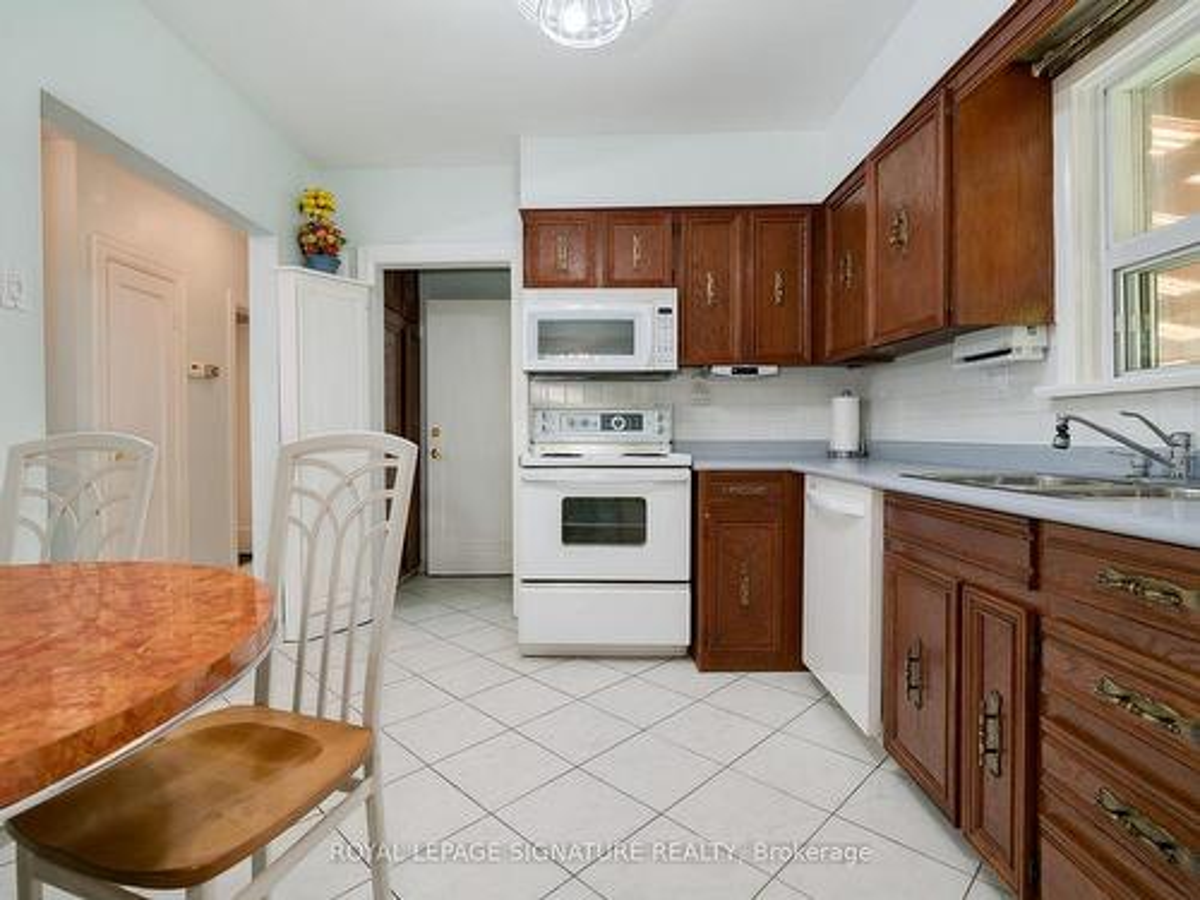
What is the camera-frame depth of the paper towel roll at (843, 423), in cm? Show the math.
Opposite edges: (846, 390), (846, 457)
True span across the line of sight ≈ 32.5 cm
Span in the image = 457 - 390 = 67 px
Focal length ≈ 590 px
Distance from the camera = focal length * true span / span in the image = 590 * 32.5 / 67 = 286.2 cm
